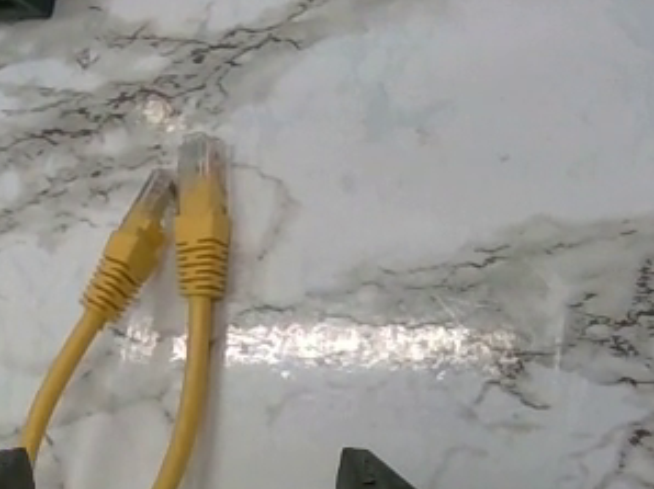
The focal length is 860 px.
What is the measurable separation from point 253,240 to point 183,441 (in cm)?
5.6

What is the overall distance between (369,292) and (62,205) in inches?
4.03

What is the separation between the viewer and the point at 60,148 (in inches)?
10.31

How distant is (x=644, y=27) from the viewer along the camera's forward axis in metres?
0.206

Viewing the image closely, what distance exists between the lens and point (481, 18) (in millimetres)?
220

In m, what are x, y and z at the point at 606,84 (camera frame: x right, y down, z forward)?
(0.061, -0.035, 0.206)

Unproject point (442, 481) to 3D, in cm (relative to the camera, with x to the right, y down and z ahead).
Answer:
(2.6, 5.4, 19.7)

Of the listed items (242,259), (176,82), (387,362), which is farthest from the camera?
(176,82)

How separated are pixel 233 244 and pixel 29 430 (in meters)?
0.075

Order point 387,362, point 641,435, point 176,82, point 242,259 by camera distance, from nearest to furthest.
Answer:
point 641,435 < point 387,362 < point 242,259 < point 176,82

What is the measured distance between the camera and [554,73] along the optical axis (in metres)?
0.211

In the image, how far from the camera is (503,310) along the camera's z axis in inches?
7.94

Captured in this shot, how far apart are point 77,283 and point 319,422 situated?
0.087 m

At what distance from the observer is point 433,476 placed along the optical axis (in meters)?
0.198

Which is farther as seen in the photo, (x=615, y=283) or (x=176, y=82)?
(x=176, y=82)

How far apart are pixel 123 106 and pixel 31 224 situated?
4.6cm

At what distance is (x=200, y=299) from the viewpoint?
0.223m

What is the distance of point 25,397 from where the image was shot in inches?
9.70

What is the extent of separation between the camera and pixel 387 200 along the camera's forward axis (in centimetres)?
21.8

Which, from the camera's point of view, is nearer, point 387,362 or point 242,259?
point 387,362

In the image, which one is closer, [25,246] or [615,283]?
[615,283]

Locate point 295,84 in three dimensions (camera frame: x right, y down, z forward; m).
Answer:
(-0.009, -0.042, 0.236)
